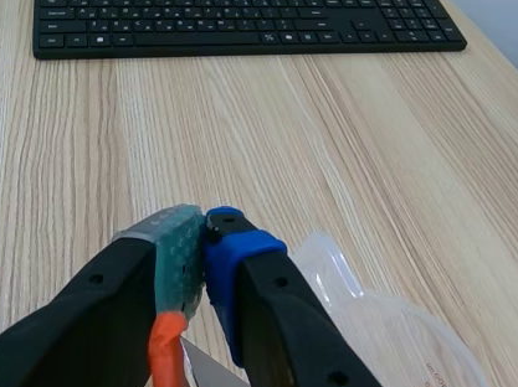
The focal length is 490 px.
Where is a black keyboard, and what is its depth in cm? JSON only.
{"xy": [91, 15], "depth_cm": 42.9}
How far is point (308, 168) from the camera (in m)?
0.36
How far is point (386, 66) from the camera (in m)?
0.46
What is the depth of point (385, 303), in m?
0.30
